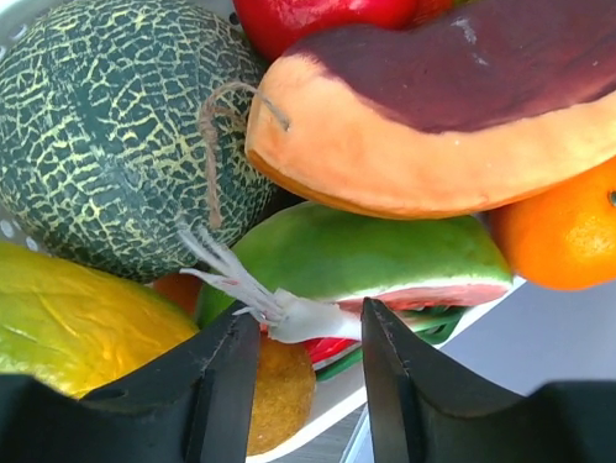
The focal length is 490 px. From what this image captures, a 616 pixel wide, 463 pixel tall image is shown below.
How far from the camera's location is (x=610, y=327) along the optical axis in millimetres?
282

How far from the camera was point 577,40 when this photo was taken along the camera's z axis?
192 mm

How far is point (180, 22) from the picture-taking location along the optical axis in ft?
0.559

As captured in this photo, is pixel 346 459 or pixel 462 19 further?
pixel 346 459

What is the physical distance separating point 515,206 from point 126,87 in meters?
0.177

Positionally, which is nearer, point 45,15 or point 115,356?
point 115,356

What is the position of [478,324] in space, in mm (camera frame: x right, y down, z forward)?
(129, 70, 361)

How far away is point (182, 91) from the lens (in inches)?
6.33

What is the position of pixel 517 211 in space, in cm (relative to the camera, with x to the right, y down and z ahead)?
(10.0, -0.9, 22.8)

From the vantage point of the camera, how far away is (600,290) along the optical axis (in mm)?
295

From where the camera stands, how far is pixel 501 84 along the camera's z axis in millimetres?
182

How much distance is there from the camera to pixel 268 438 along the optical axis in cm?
21.4

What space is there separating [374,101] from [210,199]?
0.066 m

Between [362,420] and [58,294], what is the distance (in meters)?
0.294

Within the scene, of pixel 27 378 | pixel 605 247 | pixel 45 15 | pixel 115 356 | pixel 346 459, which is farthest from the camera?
pixel 346 459

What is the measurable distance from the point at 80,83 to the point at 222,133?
1.84 inches

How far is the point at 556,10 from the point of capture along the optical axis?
7.56 inches

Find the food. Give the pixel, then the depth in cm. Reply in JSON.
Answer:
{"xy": [106, 140], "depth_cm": 15.6}
